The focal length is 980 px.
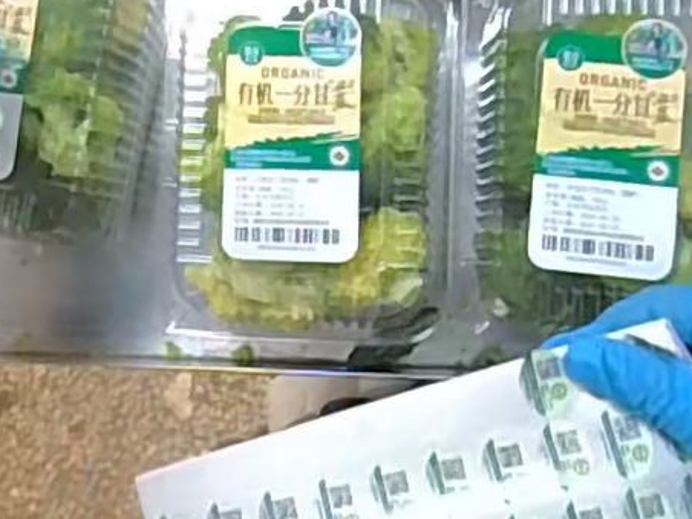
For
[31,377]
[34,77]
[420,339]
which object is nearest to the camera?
[34,77]

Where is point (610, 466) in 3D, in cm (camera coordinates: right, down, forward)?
(9.2, 7.1, 35.9)

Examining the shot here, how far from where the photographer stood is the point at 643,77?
1.403 ft

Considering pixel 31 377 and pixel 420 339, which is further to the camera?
pixel 31 377

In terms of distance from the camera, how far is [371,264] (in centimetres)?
44.9

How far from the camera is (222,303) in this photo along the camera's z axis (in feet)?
1.502

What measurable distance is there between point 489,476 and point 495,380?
0.034 meters

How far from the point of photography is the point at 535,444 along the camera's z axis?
364 millimetres

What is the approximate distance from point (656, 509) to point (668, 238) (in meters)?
0.121

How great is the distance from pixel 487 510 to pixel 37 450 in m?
1.233

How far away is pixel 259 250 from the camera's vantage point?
1.431 ft

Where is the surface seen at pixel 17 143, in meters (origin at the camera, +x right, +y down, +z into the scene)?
(-0.151, -0.054, 0.442)

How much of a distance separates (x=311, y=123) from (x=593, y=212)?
0.420 feet

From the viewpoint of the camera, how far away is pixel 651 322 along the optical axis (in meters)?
0.352

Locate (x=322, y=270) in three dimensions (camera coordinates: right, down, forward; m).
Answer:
(-0.011, 0.004, 0.452)

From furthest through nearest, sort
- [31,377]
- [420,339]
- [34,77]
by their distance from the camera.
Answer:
[31,377] > [420,339] > [34,77]

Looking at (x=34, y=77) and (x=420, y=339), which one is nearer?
(x=34, y=77)

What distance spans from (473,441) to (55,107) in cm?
24.1

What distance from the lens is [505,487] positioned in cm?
36.3

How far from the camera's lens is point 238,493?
14.72 inches

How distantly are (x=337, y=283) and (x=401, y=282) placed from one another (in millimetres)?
31

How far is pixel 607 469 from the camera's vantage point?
359 mm
